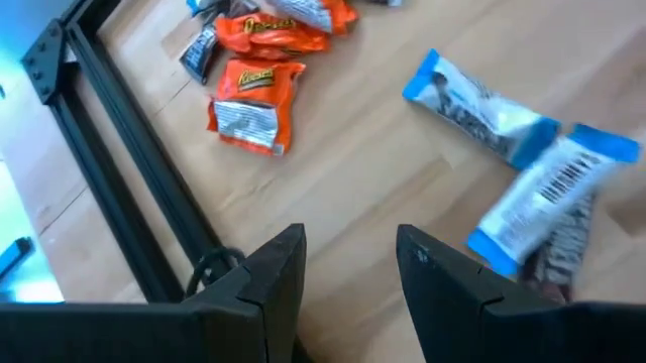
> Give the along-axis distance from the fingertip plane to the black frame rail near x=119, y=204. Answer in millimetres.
162 millimetres
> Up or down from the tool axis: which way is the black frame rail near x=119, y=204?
down
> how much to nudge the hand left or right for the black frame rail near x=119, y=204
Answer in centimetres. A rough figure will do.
left by 19 centimetres
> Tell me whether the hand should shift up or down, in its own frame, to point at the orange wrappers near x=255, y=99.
up
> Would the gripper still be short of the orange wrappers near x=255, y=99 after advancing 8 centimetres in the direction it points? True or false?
true
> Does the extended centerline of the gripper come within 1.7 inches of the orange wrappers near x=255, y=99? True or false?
false
